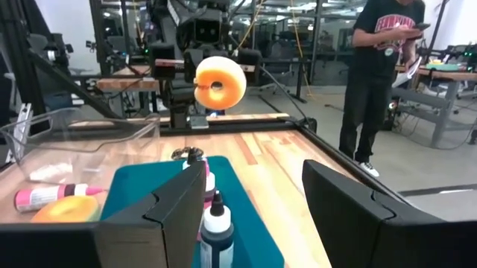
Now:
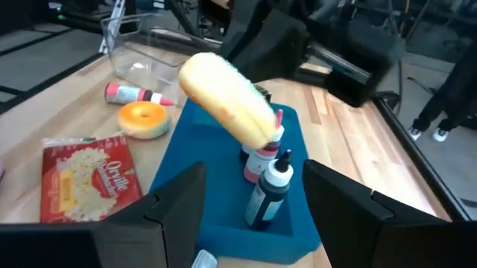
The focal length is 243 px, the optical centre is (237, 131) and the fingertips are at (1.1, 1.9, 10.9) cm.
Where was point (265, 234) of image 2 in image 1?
out of view
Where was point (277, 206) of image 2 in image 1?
[230, 255]
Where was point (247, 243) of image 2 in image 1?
out of view
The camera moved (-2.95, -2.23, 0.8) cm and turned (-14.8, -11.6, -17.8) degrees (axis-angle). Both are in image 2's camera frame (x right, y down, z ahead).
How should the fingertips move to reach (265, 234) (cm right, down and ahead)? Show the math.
Match in image 1: out of view, so can't triangulate
Depth by eye ~ 22.3 cm
Right of the camera ~ 2.6 cm
Down from the camera ~ 9.6 cm
From the fingertips = (right, down, depth) - fingertips = (2.6, 9.6, 22.3) - (1.1, 1.9, 10.9) = (1.5, 7.7, 11.4) cm
Between the fingers? no
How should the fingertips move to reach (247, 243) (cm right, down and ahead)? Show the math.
Match in image 1: out of view, so can't triangulate
Depth by eye ~ 23.4 cm
Right of the camera = (x - centre x) * depth / focal length = (247 - 237) * 23.4 / 243 = 1.0 cm
Down from the camera = (y - centre y) * depth / focal length = (243 - 131) * 23.4 / 243 = 10.8 cm
From the fingertips = (right, down, depth) - fingertips = (1.0, 10.8, 23.4) - (1.1, 1.9, 10.9) = (-0.1, 8.9, 12.5) cm
Between the fingers? no
